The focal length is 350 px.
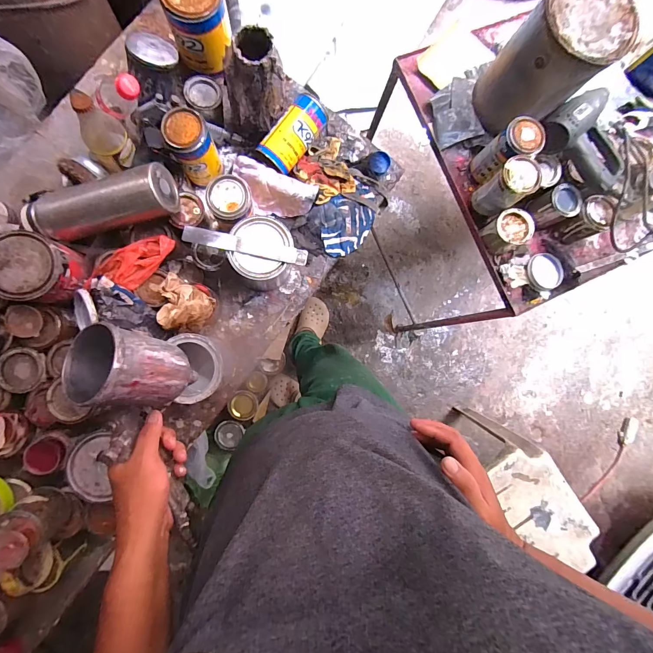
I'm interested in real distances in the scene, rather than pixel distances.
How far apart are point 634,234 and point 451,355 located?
757 millimetres

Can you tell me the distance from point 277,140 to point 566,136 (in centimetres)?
54.3

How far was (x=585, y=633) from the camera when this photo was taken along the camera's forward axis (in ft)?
0.64

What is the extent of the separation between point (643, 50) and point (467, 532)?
112.8cm

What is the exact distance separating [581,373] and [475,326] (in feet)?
1.73

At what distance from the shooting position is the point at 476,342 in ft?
4.89

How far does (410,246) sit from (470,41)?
2.589 feet

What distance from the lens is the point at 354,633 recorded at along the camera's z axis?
210 mm

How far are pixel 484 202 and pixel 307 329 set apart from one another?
799mm

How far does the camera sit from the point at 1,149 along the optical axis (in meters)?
0.64

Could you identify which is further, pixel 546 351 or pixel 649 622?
pixel 546 351

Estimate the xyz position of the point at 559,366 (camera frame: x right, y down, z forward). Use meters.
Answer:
(1.004, 0.170, 1.546)

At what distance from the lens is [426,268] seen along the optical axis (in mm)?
1483

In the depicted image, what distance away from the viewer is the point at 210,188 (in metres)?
0.54

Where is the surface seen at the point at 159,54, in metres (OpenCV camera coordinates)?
(-0.270, -0.440, 0.533)

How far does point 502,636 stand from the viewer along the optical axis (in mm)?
189

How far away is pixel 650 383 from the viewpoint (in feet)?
5.22

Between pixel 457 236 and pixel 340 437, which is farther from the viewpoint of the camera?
pixel 457 236

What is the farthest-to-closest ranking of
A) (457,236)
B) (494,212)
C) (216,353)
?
(457,236)
(494,212)
(216,353)

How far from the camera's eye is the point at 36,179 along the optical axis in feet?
2.03

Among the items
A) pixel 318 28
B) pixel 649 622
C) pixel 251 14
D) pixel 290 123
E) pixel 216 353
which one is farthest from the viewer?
pixel 318 28

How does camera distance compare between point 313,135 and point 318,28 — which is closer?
point 313,135

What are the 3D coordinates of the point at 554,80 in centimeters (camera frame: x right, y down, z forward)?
(39.6, -42.8, 60.8)
